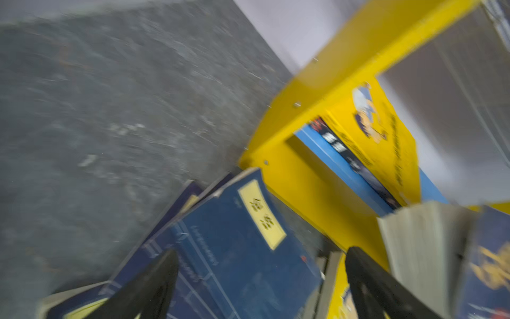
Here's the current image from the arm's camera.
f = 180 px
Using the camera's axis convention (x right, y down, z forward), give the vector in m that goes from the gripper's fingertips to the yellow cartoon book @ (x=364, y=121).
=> (0.140, -0.095, 0.141)
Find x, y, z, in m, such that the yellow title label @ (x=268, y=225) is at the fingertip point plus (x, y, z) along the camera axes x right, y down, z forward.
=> (0.015, 0.040, 0.162)
